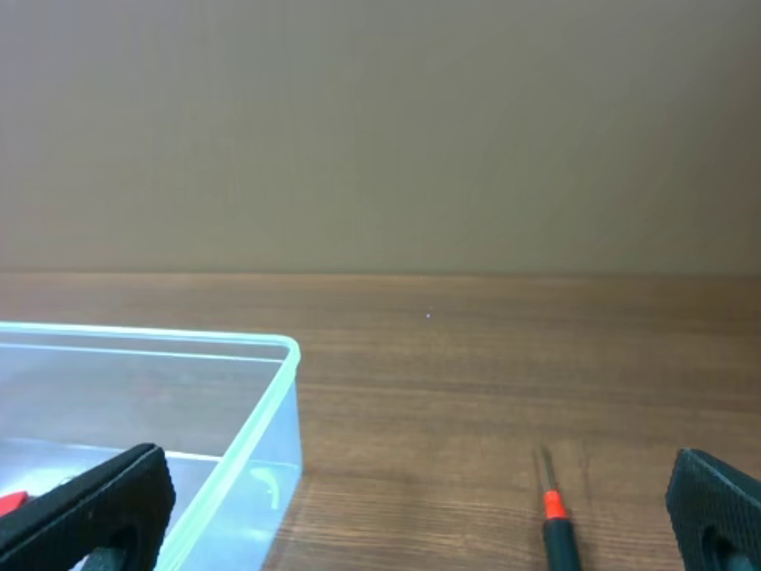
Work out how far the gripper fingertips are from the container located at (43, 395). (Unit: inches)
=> 15.0 inches
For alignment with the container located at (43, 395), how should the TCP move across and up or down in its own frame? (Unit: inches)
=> 10.6 inches left / 5.9 inches down
